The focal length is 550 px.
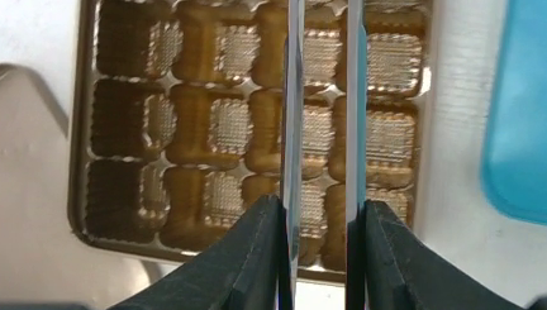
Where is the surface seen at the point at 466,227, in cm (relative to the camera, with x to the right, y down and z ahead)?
(10.6, 4.0, 29.3)

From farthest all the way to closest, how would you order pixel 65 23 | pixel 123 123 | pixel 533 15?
pixel 65 23, pixel 123 123, pixel 533 15

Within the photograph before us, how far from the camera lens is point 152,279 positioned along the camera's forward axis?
0.345 metres

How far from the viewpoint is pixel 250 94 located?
1.026 feet

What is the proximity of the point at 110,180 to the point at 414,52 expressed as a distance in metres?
0.180

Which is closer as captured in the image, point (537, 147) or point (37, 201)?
point (537, 147)

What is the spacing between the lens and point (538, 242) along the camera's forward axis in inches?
11.11

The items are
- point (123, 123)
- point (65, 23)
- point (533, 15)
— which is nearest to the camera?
point (533, 15)

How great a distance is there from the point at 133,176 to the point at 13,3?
0.149 metres

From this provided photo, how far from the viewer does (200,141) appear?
0.321m

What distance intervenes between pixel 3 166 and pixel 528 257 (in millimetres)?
328

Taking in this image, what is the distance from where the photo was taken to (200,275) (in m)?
0.093

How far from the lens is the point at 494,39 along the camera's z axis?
0.934 feet

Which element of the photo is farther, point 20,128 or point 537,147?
point 20,128

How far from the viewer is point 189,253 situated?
296 millimetres

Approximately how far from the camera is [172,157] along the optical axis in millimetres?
324

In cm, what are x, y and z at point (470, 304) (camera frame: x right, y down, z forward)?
(2.8, 2.1, 7.5)

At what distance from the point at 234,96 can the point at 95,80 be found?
74mm

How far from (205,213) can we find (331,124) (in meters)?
0.088

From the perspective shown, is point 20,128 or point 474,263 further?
point 20,128

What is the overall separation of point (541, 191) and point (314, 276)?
0.422 ft

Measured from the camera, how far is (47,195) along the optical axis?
0.366 meters

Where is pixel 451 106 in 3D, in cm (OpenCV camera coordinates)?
(9.8, -2.6, 29.3)
